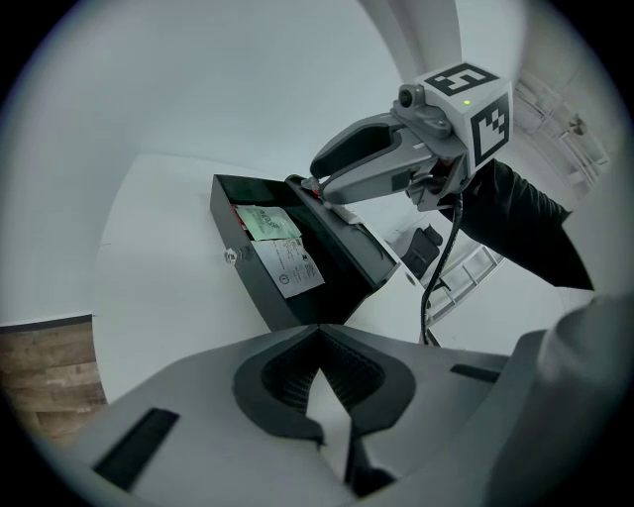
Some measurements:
Estimate how far the box at (296, 288) lies from the surface at (209, 143) in the physical scene. -> approx. 385 millimetres
Is the box at (296, 288) more distant from the camera than 80 millimetres? Reply YES or NO. -> YES
depth from camera for the surface at (231, 202) -> approx. 224 millimetres
How much distance separates the camera from the surface at (332, 235)? -> approx. 215 millimetres
Is the surface at (209, 143) in excess of 100 millimetres from the lens? Reply YES or NO. -> YES
